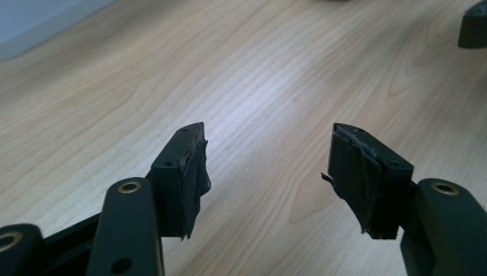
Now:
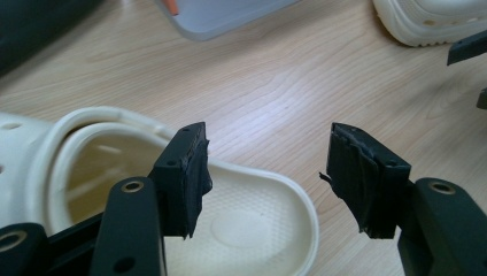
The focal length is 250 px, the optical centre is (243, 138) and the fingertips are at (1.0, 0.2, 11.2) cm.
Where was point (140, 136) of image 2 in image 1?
out of view
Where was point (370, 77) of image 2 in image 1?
[295, 54]
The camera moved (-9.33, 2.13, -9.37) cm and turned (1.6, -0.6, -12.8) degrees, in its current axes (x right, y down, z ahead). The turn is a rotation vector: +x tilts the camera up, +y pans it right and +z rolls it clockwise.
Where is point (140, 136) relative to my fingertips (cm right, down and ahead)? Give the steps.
Match in image 1: out of view, so can't triangulate
Estimated depth ≈ 12.8 cm
Right of the camera = (x − centre x) × depth ÷ focal length = (140 − 243) × 12.8 ÷ 250 = -5.3 cm
Down from the camera = (y − centre y) × depth ÷ focal length = (136 − 138) × 12.8 ÷ 250 = -0.1 cm
From the fingertips = (right, down, depth) − fingertips = (-5.3, -0.1, 12.8) − (1.0, 0.2, 11.2) = (-6.3, -0.3, 1.6) cm
Between the fingers? no
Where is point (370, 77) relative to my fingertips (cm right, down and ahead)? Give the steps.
Match in image 1: (295, 54)
Lens distortion: small
With the camera's turn undone = (295, 54) rotated by (-1.6, 0.6, 12.8) degrees = (314, 75)
Shift in x = 314 − 370 = -56 px
Pixels from centre = 314 − 243 = 71 px
Depth = (focal length × move right − pixels from centre × move ahead) ÷ shift = (250 × (-9.33) − 71 × (-9.37)) ÷ (-56) = (-2332.5 − (-665.27)) ÷ (-56) = -1667.23 ÷ (-56) = 29.8 cm
Right of the camera = (x − centre x) × depth ÷ focal length = (370 − 243) × 29.8 ÷ 250 = 15.1 cm
Down from the camera = (y − centre y) × depth ÷ focal length = (77 − 138) × 29.8 ÷ 250 = -7.3 cm
From the fingertips = (right, down, depth) − fingertips = (15.1, -7.3, 29.8) − (1.0, 0.2, 11.2) = (14.1, -7.5, 18.6) cm
Between the fingers? no
